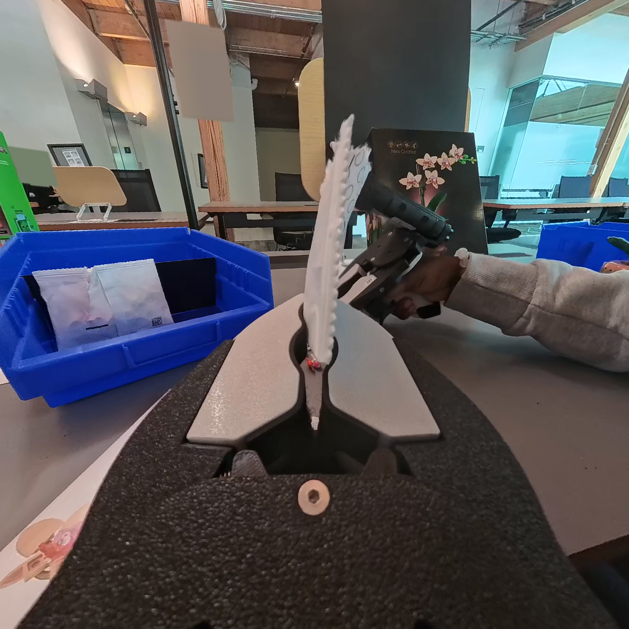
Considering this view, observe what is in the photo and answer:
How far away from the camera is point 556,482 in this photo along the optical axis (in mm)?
167

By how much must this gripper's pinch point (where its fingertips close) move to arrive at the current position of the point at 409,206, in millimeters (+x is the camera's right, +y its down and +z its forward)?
(95, -100, 121)

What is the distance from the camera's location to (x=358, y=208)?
0.874 ft

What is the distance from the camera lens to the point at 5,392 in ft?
0.765

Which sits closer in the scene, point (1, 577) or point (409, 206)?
point (1, 577)

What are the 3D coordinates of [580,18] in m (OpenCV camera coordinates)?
(3.514, -3.908, 3.488)

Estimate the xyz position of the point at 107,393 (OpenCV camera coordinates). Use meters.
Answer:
(-0.183, 0.070, 0.234)

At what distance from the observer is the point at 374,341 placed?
0.307 ft

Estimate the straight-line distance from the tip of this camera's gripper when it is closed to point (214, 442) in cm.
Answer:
9.3

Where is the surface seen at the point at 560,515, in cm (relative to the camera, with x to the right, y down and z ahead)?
(14.0, 11.4, 15.0)

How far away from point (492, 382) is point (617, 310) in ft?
0.419

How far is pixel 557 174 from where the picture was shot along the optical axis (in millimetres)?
4816

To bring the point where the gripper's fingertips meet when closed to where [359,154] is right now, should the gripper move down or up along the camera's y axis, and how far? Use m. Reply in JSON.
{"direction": "up", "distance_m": 0.044}

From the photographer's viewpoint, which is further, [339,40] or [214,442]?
[339,40]

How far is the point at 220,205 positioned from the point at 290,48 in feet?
17.403

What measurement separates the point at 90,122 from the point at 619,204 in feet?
20.960

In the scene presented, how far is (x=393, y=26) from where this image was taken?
0.467m

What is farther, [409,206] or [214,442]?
[409,206]

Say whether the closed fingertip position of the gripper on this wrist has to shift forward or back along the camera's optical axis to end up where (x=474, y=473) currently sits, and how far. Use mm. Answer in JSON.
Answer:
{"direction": "back", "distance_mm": 88}

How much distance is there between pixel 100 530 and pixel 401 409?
0.224ft

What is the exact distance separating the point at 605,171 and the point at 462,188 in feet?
15.942

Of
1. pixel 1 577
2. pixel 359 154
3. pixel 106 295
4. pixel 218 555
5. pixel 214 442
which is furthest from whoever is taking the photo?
pixel 106 295

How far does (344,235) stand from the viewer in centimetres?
8.0

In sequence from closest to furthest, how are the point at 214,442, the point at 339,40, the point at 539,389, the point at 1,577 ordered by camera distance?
the point at 214,442 < the point at 1,577 < the point at 539,389 < the point at 339,40

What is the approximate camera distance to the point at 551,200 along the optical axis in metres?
2.383

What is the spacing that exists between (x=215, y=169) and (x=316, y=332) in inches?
113.55

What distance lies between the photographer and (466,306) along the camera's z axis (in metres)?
0.299
